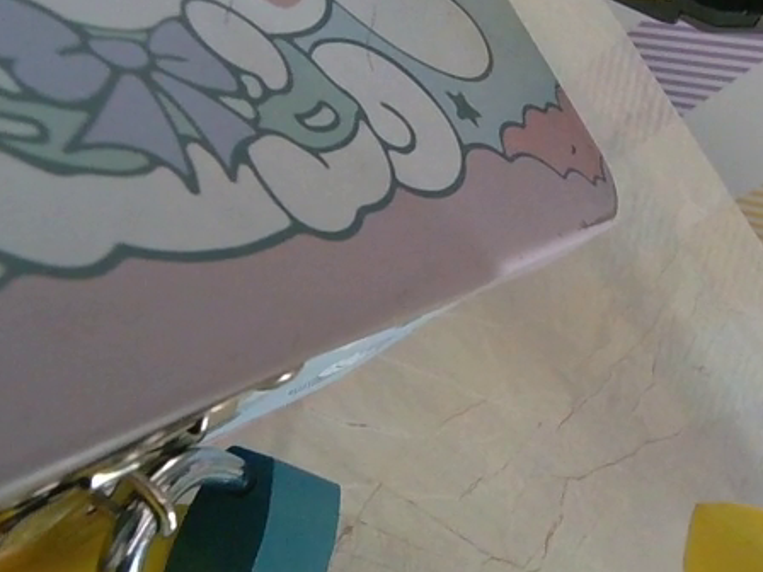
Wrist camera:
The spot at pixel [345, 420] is 0mm above the table.
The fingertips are 44mm off the table.
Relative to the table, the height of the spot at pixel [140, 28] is 74mm.
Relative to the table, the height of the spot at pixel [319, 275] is 73mm.
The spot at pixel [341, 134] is 75mm above the table.
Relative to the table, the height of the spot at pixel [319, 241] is 73mm.
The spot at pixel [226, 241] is 73mm above the table.
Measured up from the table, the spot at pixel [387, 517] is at 0mm.
